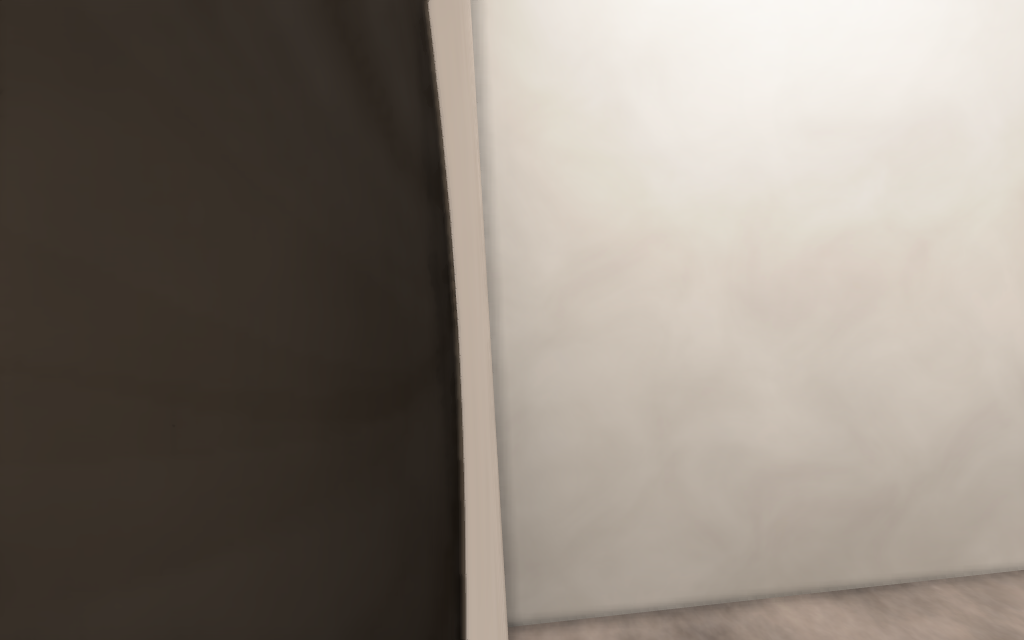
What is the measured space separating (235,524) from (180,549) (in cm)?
2.5

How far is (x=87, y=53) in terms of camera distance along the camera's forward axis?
0.095 metres

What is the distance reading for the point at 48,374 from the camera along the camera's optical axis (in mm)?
83

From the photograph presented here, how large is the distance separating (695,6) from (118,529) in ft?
4.404

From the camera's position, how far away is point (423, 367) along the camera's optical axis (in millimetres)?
529

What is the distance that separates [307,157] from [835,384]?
1.392m

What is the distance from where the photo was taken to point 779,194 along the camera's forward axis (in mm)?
994

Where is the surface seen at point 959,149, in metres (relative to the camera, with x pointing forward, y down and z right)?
(1.017, -0.482, 1.265)

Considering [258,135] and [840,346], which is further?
[840,346]

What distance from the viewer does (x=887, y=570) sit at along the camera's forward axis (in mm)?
1122

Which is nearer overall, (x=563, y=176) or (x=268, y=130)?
(x=268, y=130)

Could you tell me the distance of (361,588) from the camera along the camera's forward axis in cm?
25.4

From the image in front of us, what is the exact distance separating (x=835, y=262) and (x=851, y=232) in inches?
3.69

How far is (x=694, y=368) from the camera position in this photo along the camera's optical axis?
102.2 cm

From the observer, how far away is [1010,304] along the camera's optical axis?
1070 mm

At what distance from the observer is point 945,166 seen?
101.8 centimetres

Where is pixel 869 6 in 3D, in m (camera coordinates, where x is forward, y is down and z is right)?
(0.965, -0.841, 0.959)

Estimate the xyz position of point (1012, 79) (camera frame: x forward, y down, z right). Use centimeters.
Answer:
(100.9, -67.5, 140.4)

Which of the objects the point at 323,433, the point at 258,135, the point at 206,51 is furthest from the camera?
the point at 323,433

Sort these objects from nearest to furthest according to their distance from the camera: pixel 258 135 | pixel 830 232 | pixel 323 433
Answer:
pixel 258 135 → pixel 323 433 → pixel 830 232

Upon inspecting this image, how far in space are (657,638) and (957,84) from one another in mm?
1751

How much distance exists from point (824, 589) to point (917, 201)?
1.189m

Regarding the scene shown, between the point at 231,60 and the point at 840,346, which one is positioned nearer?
the point at 231,60
